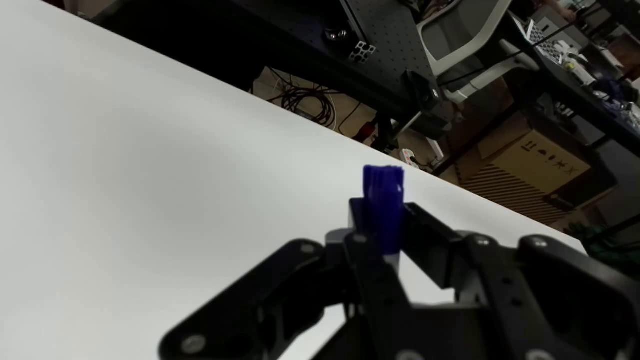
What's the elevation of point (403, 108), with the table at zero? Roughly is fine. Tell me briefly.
Point (403, 108) is 4 centimeters above the table.

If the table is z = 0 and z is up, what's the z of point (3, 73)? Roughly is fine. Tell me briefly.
Relative to the table, the height of point (3, 73) is 0 centimeters.

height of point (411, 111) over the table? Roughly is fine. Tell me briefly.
Measured up from the table, point (411, 111) is at 4 centimeters.

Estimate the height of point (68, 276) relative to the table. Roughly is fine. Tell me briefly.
Point (68, 276) is 0 centimeters above the table.

